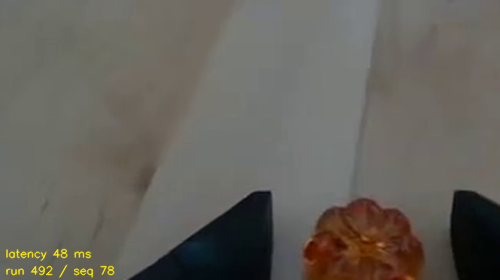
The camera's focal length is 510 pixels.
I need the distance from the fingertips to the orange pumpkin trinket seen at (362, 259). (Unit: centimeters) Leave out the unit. 1.7
